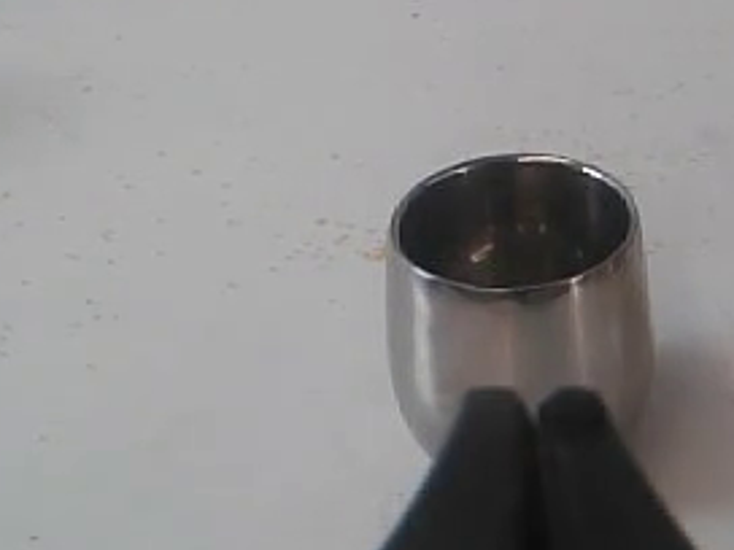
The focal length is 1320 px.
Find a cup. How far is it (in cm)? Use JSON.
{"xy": [514, 252], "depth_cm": 38.6}
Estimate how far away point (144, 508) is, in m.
0.370
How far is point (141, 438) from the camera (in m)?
0.397
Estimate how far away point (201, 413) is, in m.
0.405
